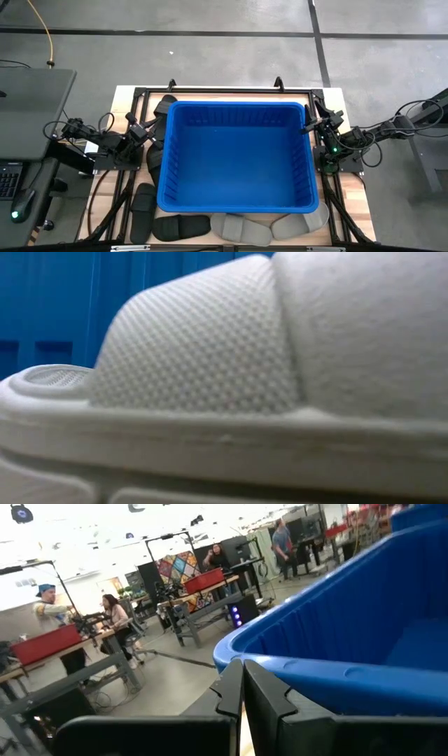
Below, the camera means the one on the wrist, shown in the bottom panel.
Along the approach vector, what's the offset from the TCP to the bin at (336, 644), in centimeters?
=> Around 18.9 cm
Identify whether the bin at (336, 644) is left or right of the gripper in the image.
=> Right
